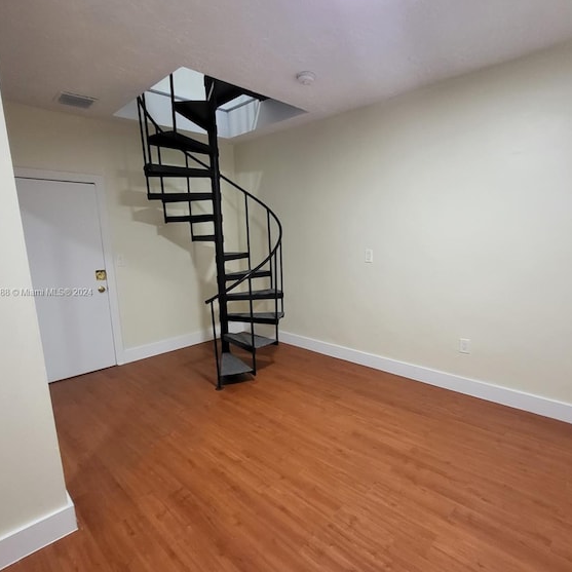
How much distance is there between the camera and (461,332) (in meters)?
2.83

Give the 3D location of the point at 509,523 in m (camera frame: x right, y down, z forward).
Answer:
(1.09, 1.15, 1.59)

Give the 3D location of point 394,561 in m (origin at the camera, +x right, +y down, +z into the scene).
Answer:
(0.47, 1.19, 1.42)

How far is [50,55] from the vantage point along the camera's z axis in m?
2.17

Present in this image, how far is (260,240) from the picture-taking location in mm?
4366

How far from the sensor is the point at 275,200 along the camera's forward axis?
13.5 ft

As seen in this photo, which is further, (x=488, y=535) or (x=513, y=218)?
(x=513, y=218)

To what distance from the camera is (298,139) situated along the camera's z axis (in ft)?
12.4

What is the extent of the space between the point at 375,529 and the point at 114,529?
49.6 inches

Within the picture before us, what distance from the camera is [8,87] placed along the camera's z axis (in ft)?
8.58

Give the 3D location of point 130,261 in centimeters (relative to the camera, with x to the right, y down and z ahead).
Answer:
(-171, -27, 373)

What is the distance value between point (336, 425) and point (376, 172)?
7.51 feet

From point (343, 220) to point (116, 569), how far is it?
10.2 feet

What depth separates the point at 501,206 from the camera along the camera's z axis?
251 cm

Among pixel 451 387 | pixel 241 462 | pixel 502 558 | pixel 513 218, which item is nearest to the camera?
pixel 502 558

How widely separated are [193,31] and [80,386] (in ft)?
10.2

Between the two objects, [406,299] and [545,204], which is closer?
[545,204]

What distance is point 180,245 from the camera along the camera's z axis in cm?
410

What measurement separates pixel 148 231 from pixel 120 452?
2397 millimetres

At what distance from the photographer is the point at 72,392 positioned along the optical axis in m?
3.12

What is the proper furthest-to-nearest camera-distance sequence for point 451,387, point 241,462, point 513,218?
point 451,387, point 513,218, point 241,462

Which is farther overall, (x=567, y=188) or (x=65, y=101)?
(x=65, y=101)

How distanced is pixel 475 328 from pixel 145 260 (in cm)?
341
